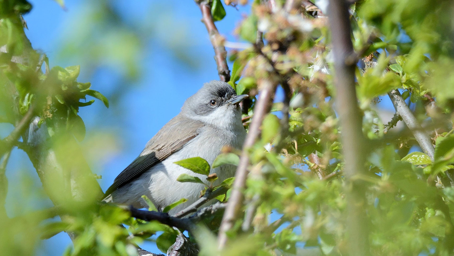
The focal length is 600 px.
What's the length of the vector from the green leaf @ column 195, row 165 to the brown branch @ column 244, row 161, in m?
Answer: Close to 0.066m.
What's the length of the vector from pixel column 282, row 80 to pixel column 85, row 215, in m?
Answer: Close to 0.112m.
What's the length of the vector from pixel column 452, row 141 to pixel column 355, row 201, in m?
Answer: Close to 0.062m.
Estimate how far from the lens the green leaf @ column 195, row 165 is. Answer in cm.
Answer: 33.3cm, roughly.
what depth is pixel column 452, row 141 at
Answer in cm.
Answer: It's roughly 29.0cm from the lens.
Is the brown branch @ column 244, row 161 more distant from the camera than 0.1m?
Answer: yes
